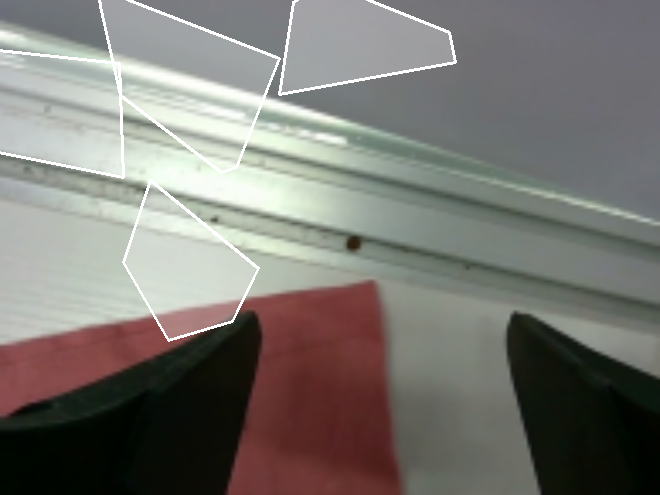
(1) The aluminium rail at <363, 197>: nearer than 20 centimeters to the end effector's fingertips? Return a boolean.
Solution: true
